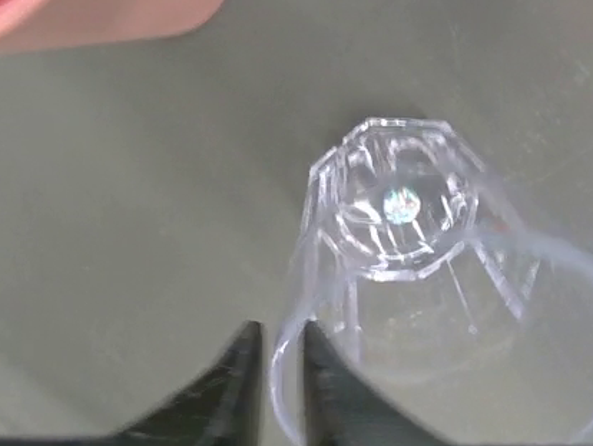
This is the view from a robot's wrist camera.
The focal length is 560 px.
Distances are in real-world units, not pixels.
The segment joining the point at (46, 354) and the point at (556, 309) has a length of 8.6 inches.
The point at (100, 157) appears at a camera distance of 8.9 inches.
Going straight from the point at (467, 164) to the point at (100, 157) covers 5.6 inches.
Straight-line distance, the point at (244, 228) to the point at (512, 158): 4.1 inches.
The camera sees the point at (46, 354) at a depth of 9.8 inches.
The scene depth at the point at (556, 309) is 8.5 inches.
